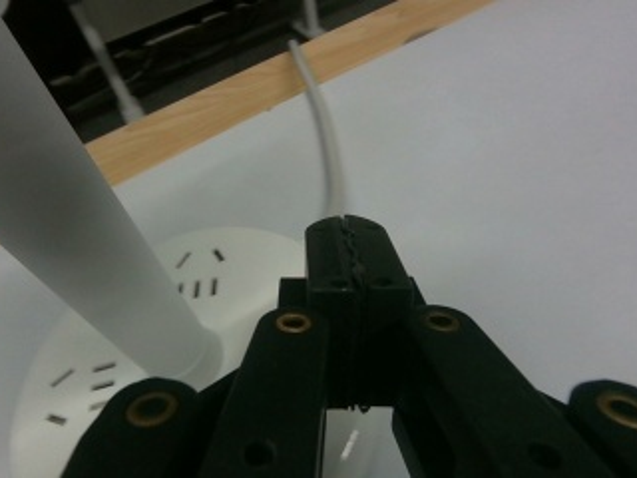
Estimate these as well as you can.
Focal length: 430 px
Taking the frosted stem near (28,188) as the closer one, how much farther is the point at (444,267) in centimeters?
11.0 cm
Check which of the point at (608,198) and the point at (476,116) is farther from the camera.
the point at (476,116)
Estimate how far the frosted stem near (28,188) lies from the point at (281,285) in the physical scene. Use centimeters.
5.0 cm
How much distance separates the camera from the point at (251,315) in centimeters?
14.2 cm
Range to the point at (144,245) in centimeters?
9.8 cm
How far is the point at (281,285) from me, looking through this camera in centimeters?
9.3 cm
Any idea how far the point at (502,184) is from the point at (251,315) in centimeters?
13.5 cm
